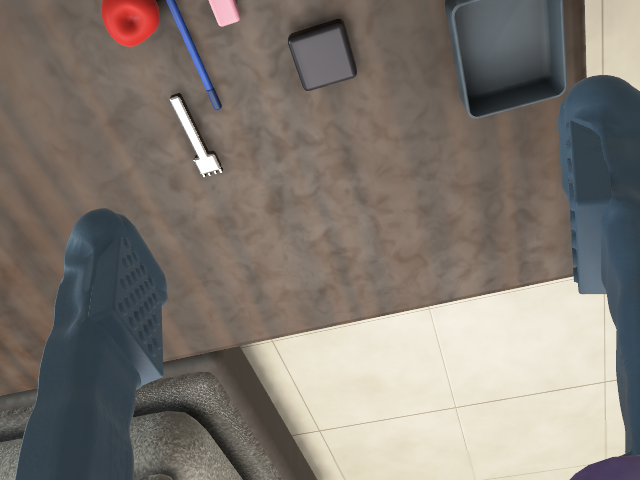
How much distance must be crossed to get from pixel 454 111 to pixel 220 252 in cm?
35.3

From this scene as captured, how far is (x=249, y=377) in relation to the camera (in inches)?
77.98

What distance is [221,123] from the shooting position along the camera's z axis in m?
0.636

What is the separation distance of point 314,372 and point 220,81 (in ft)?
5.756

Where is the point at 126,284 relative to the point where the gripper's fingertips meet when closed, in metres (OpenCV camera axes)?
(-0.046, 0.020, -0.018)

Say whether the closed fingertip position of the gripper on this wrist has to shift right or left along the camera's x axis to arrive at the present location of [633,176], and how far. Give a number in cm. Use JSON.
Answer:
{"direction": "right", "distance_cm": 4.8}

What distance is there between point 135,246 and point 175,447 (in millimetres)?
1721

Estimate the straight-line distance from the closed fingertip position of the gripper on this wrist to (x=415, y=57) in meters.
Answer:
0.496

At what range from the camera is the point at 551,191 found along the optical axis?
0.683 m

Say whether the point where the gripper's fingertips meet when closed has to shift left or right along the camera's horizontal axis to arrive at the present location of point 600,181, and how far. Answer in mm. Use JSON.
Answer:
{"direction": "right", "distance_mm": 42}

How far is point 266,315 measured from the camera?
2.691 feet

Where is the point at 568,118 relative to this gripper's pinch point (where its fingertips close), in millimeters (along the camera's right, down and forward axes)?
(45, -14, -24)

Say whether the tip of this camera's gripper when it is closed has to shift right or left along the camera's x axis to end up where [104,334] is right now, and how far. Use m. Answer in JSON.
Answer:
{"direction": "left", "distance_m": 0.047}

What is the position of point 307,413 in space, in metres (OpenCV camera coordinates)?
(-0.054, 0.745, 2.373)

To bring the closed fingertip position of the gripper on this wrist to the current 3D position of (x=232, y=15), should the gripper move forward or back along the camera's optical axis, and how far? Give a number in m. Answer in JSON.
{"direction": "forward", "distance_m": 0.415}

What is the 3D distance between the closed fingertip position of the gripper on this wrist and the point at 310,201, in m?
0.564

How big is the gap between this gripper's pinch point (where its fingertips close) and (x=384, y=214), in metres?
0.578

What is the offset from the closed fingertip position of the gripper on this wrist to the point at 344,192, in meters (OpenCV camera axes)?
(0.026, -0.048, 0.554)

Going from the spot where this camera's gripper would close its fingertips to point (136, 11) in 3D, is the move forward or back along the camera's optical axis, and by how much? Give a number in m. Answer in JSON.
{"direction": "forward", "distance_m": 0.384}

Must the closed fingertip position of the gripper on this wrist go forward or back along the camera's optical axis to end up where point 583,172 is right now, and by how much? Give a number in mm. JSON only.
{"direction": "back", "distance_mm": 39}
